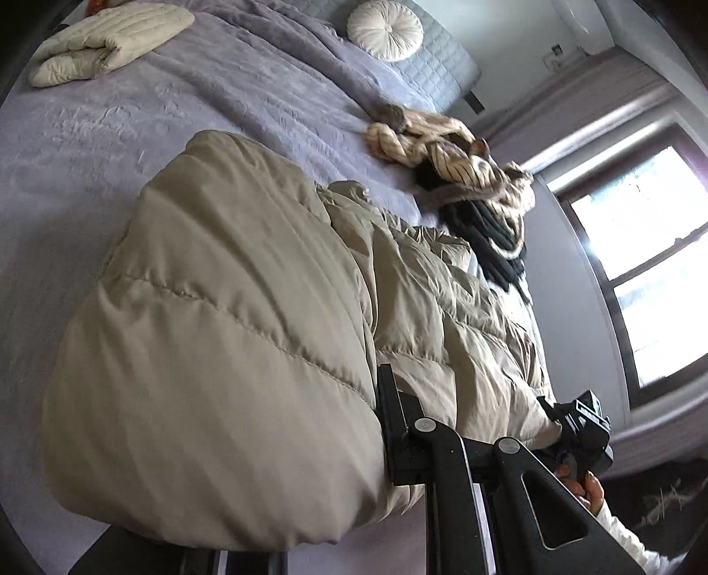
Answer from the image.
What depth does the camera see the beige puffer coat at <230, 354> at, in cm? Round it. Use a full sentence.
The z-distance from the camera to the beige puffer coat at <230, 354> is 6 centimetres.
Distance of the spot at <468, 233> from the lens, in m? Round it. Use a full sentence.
The spot at <468, 233> sits 0.58 metres from the camera.
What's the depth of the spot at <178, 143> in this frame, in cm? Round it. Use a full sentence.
The distance between the lens and the spot at <178, 143> is 22 centimetres.
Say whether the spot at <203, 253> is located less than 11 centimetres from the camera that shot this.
yep
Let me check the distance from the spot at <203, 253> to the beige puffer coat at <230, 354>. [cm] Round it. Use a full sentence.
The Euclidean distance from the spot at <203, 253> to the beige puffer coat at <230, 354> measures 3 centimetres.
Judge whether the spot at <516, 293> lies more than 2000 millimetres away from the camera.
nope
